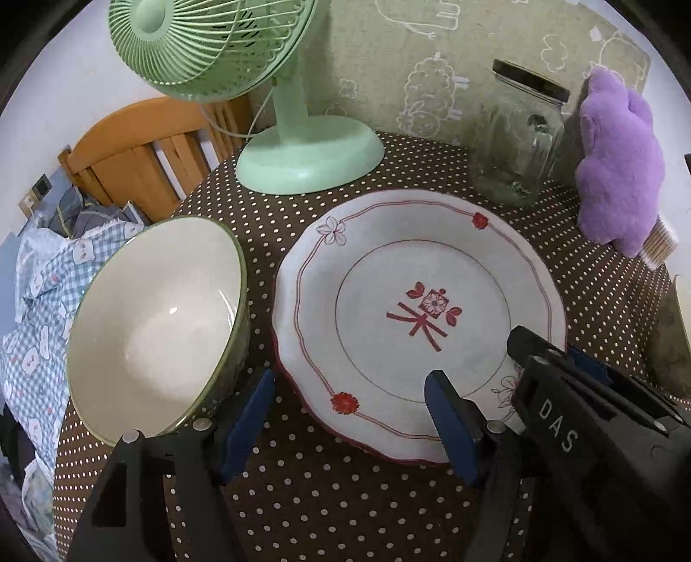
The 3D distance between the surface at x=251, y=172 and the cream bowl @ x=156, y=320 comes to 18.1 cm.
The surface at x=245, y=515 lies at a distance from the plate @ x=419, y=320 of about 15.8 cm.
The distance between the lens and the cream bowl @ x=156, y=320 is 13.7 cm.
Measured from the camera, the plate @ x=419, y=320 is 15.7 cm away.
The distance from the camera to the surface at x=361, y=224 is 17.4 cm.
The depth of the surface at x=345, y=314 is 15.9 cm.
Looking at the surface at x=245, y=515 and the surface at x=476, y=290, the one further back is the surface at x=476, y=290.
